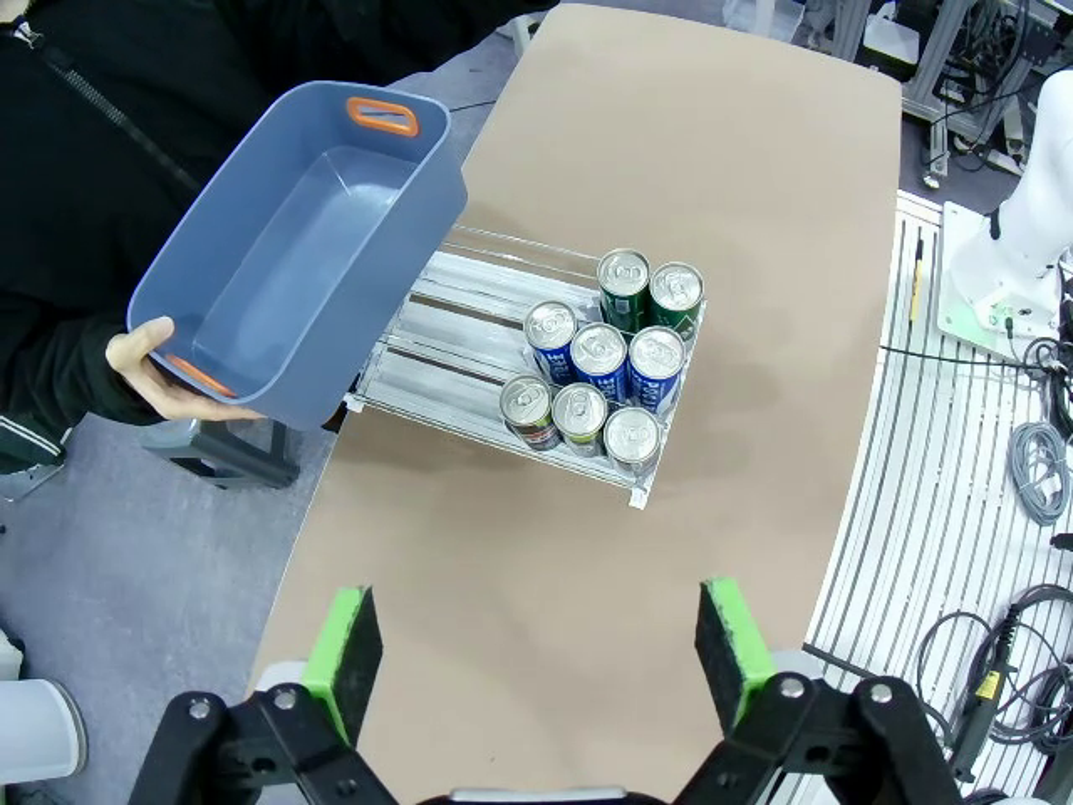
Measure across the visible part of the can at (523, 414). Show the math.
Real size ≈ 4.4 cm
Endpoints: (504, 419), (550, 409)
Apparent size = √((550 - 504)² + (419 - 409)²) = 47 px
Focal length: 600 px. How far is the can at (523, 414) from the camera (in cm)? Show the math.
Distance = focal length × real size / apparent size = 600 × 4.4 / 47 = 56.2 cm
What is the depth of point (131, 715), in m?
1.530
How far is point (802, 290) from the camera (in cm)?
68.1
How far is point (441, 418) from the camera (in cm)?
70.3
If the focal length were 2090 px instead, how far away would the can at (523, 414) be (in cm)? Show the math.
Distance = focal length × real size / apparent size = 2090 × 4.4 / 47 = 195.7 cm
